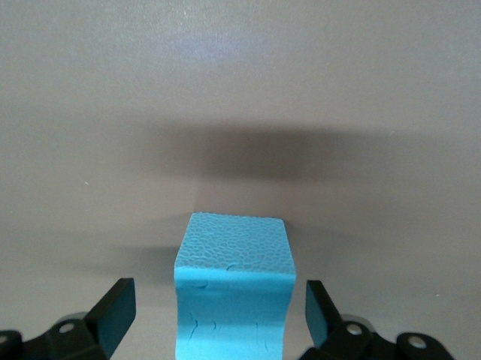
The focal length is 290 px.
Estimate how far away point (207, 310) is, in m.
0.145
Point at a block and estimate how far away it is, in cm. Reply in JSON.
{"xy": [234, 270], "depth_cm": 13.8}
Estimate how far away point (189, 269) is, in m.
0.138
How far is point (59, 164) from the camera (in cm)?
18.2
